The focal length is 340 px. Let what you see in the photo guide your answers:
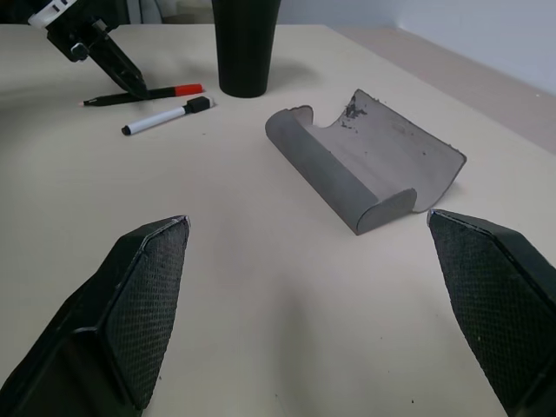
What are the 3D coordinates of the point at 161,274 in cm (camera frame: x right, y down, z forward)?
(-2.6, 1.6, 7.9)

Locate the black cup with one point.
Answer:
[245,44]

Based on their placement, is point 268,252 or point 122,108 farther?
point 122,108

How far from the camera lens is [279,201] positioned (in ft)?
0.919

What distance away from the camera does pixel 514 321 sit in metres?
0.065

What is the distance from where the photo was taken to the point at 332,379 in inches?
6.91

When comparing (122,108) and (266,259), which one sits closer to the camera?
(266,259)

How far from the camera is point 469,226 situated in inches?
3.17

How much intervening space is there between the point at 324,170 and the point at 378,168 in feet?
0.254

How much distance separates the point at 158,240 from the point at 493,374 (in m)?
0.077

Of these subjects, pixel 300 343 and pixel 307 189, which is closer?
pixel 300 343

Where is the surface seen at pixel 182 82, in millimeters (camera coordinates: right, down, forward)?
(-116, -159, 438)

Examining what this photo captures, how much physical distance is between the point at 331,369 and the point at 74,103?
0.367 metres

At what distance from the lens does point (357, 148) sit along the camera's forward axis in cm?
35.0

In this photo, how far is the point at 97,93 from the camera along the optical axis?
39.1 cm

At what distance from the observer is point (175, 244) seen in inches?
3.47

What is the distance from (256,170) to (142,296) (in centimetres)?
24.6

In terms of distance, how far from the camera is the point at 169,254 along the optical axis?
8.4cm
